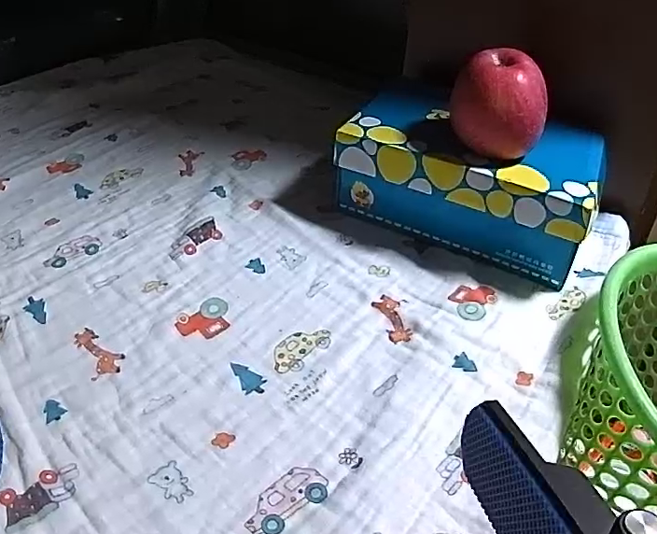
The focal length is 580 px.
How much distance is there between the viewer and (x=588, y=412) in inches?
14.80

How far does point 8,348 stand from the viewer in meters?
0.36

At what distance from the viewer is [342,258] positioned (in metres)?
0.48

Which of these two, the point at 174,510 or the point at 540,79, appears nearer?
the point at 174,510

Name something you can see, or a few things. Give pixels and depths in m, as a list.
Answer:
- basket [640, 257]: 0.419 m
- printed cloth [192, 266]: 0.453 m
- blue patterned tissue box [472, 191]: 0.441 m
- red apple [500, 103]: 0.409 m

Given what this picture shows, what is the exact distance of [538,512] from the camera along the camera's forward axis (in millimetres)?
85

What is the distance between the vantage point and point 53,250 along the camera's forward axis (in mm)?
453

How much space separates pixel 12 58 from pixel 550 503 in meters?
0.82

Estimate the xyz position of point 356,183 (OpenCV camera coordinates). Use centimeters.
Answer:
(2.5, -7.3, 50.3)

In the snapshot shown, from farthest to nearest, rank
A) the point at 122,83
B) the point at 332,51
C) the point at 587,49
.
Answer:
the point at 332,51 → the point at 122,83 → the point at 587,49

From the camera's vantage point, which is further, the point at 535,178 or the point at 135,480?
the point at 535,178

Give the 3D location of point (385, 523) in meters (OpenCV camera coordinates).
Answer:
(0.036, 0.140, 0.294)

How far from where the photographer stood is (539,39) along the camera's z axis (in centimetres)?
50.4

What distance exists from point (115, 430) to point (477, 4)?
500 millimetres

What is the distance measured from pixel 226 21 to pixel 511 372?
0.75 m

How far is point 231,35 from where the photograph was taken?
2.919 feet

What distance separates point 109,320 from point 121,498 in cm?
14.9

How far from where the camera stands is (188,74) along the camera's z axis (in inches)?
30.43
